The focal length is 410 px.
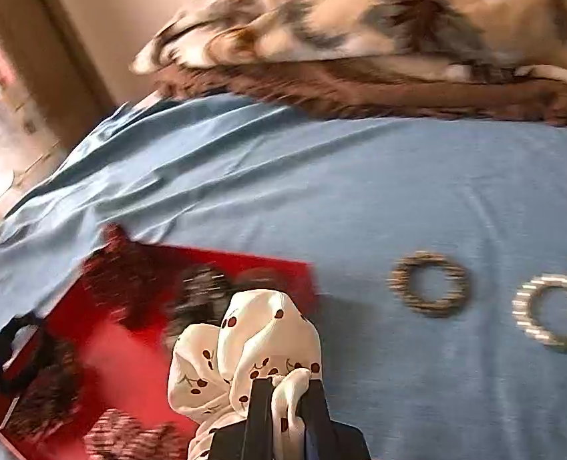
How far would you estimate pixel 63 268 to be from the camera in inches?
19.17

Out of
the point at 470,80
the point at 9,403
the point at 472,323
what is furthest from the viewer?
the point at 470,80

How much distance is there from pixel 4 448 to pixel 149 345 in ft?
0.563

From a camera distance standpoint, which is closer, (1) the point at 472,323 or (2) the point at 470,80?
(1) the point at 472,323

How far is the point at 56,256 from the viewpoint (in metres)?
0.514

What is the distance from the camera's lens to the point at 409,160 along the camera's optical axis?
43.6 centimetres

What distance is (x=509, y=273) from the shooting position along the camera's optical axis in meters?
0.285

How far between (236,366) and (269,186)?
351 millimetres

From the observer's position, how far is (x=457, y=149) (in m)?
0.428

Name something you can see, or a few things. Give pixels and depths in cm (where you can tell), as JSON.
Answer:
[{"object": "brown beaded bracelet", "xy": [431, 284]}, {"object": "white cherry-print scrunchie", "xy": [248, 350], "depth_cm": 13.4}, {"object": "blue sheet", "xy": [488, 223], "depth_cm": 33.0}]

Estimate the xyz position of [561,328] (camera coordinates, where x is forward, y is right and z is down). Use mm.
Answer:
(235, 196, 63)

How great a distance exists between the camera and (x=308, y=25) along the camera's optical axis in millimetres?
500

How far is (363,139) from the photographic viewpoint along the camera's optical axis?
1.635ft

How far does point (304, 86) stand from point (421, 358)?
453 millimetres

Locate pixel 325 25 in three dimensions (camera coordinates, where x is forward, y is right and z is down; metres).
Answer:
(0.485, 0.054, -0.267)

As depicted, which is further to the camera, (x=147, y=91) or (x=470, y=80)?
(x=147, y=91)

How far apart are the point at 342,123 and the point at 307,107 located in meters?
0.068

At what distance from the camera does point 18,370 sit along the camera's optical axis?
1.019ft
